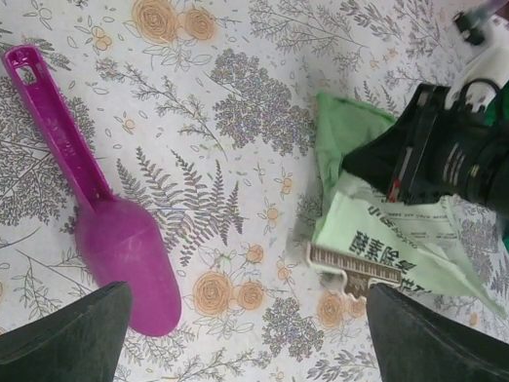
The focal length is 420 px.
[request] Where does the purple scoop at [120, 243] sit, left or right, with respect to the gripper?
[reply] Left.
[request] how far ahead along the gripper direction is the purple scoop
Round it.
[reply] Approximately 10cm.
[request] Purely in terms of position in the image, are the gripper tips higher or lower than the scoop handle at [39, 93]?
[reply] Lower.
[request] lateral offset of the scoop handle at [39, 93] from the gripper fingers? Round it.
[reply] 14cm to the left.
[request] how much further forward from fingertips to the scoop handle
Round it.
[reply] Approximately 17cm.
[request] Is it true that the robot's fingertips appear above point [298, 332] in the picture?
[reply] Yes.
